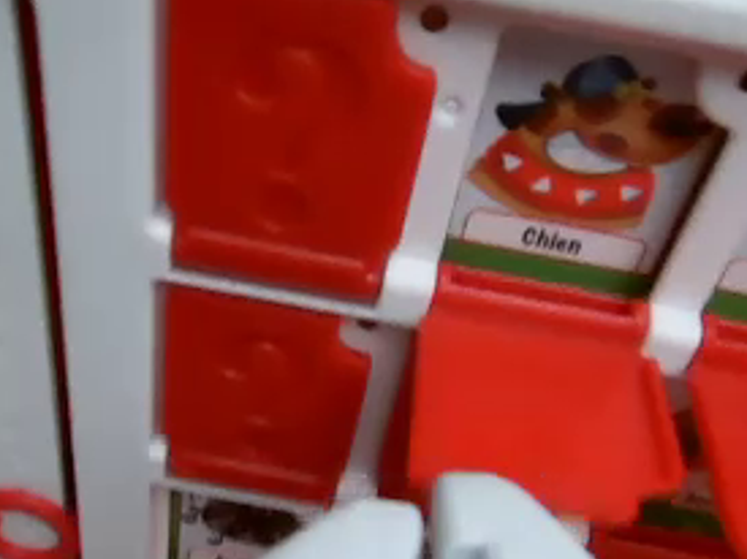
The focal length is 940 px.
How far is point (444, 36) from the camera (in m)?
0.091
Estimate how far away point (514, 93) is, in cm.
9.9
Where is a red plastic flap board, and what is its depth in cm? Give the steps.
Position in the image: (297, 96)
Edge pixels: (165, 107), (419, 154)
Size in pixels = √((419 - 165)² + (154 - 107)²) = 258 px
Real size ≈ 2.7 cm
Depth = focal length · real size / size in pixels = 940 · 2.7 / 258 = 9.8 cm
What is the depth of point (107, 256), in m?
0.112
